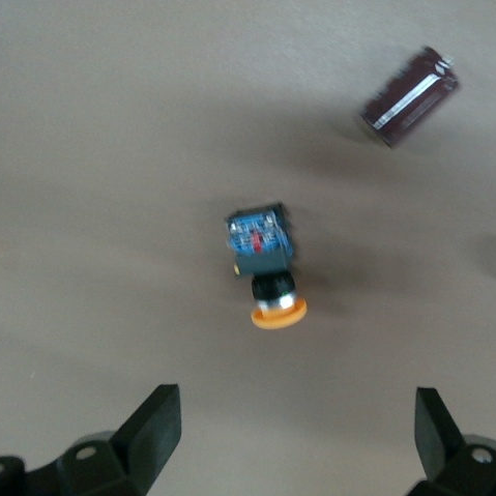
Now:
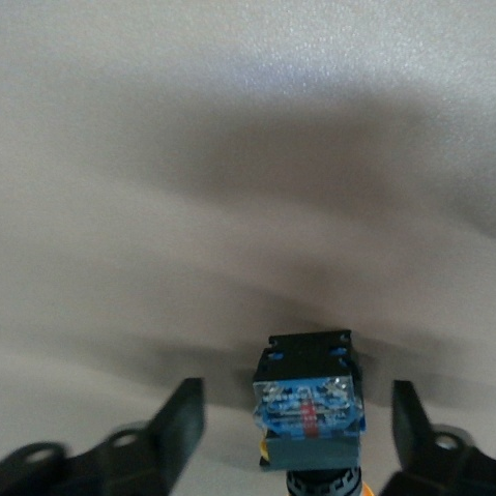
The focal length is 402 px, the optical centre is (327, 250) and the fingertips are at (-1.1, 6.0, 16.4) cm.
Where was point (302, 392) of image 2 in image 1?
[250, 226]
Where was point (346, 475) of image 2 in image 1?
[283, 276]
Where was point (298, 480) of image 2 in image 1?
[256, 282]
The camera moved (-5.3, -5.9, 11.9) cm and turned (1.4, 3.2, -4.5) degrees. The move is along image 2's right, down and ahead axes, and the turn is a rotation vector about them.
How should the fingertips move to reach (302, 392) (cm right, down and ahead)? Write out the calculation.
Match in image 1: (250, 226)
Lens distortion: small
With the camera's turn undone = (250, 226) rotated by (-1.4, -3.2, 4.5) degrees = (228, 229)
Disparity in y = 229 − 392 = -163 px
Pixels from centre = 229 − 250 = -21 px
Depth = (focal length × move down − pixels from centre × move ahead) ÷ disparity = (402 × (-5.9) − (-21) × 11.9) ÷ (-163) = (-2371.8 − (-249.9)) ÷ (-163) = -2121.9 ÷ (-163) = 13.0 cm
Right of the camera = (x − centre x) × depth ÷ focal length = (302 − 327) × 13.0 ÷ 402 = -0.8 cm
Down from the camera = (y − centre y) × depth ÷ focal length = (392 − 250) × 13.0 ÷ 402 = 4.6 cm
Offset = (right, down, depth) − fingertips = (-0.8, 4.6, 13.0) − (-1.1, 6.0, 16.4) = (0.3, -1.4, -3.4) cm
Between the fingers? maybe
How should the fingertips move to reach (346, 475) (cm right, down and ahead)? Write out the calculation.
Match in image 1: (283, 276)
Lens distortion: small
With the camera's turn undone = (283, 276) rotated by (-1.4, -3.2, 4.5) degrees = (258, 282)
Disparity in y = 282 − 475 = -193 px
Pixels from centre = 282 − 250 = 32 px
Depth = (focal length × move down − pixels from centre × move ahead) ÷ disparity = (402 × (-5.9) − 32 × 11.9) ÷ (-193) = (-2371.8 − 380.8) ÷ (-193) = -2752.6 ÷ (-193) = 14.3 cm
Right of the camera ≈ 0.7 cm
Down from the camera ≈ 8.2 cm
Offset = (right, down, depth) − fingertips = (0.7, 8.2, 14.3) − (-1.1, 6.0, 16.4) = (1.8, 2.2, -2.1) cm
Between the fingers? no
